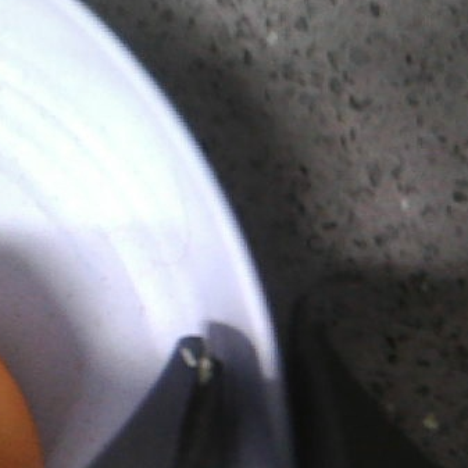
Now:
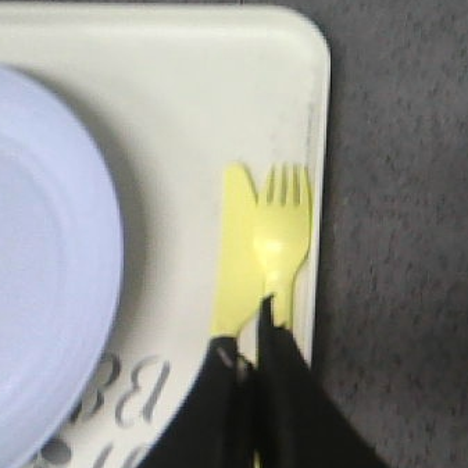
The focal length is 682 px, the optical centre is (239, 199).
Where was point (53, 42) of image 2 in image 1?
out of view
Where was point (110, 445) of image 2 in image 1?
out of view
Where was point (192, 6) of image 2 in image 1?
out of view
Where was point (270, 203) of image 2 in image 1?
out of view
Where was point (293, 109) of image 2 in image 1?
out of view
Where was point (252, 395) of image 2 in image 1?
on the gripper
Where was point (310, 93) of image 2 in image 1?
out of view
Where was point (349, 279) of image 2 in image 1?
out of view
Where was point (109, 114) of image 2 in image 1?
out of view
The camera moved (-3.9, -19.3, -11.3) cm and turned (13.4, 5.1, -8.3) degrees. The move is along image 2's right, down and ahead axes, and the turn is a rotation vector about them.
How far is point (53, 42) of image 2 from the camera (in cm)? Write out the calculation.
In image 1: out of view, so can't triangulate
Estimated depth ≈ 35.5 cm
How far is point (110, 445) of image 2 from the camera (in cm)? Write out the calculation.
In image 1: out of view, so can't triangulate
Estimated depth ≈ 29.2 cm
